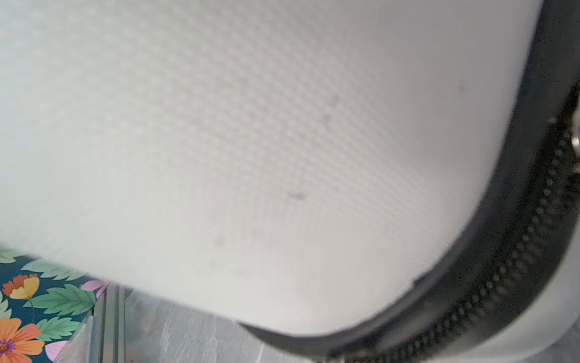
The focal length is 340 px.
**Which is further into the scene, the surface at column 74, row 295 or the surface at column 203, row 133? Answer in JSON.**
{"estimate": "surface at column 74, row 295"}

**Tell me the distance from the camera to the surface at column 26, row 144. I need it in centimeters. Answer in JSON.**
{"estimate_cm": 4.9}

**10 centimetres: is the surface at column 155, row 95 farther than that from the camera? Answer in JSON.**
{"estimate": false}

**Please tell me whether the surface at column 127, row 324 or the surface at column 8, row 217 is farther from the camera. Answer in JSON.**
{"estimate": "surface at column 127, row 324"}

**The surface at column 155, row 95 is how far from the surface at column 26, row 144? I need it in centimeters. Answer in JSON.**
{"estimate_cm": 1.7}

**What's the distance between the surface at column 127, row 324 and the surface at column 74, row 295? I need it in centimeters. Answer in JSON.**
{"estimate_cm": 15.2}

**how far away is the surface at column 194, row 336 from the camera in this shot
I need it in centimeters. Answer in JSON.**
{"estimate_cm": 34.0}

